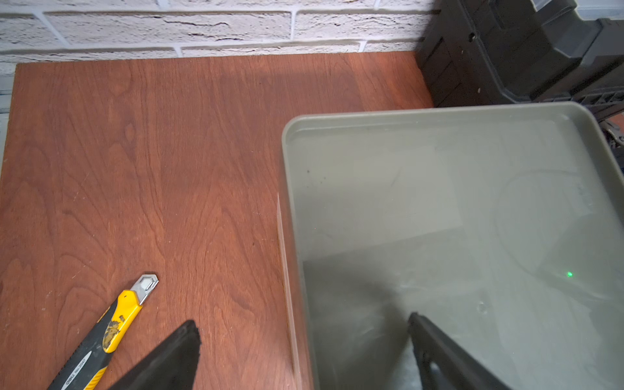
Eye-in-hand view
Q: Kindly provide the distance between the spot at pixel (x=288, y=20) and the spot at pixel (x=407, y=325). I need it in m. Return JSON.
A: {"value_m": 0.416}
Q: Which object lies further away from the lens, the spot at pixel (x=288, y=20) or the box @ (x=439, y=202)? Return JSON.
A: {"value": "spot at pixel (x=288, y=20)"}
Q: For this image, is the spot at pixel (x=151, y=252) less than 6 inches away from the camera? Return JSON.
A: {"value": false}
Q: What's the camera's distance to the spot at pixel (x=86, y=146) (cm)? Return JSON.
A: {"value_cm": 30.6}
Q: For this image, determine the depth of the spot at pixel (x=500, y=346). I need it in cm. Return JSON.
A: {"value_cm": 10.6}
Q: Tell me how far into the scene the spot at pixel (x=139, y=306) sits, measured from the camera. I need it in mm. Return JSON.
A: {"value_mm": 257}
